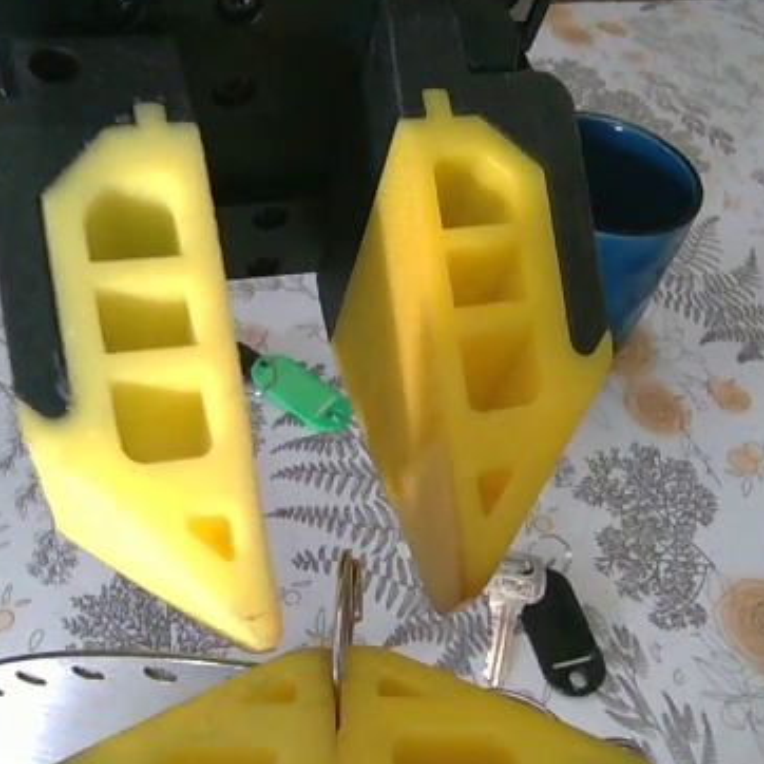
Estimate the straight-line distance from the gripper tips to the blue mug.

Distance from the fingertips to the blue mug: 334 mm.

